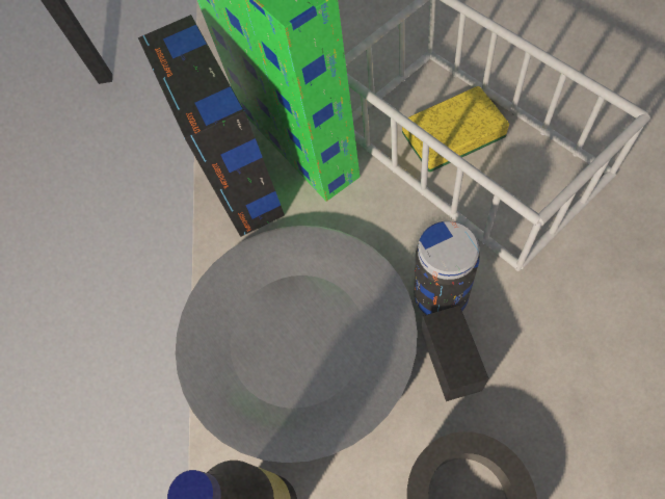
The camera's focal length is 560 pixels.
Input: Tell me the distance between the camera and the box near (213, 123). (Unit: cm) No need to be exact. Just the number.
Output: 53
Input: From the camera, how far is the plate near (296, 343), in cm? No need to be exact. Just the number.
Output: 63
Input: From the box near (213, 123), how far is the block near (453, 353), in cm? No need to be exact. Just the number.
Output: 32
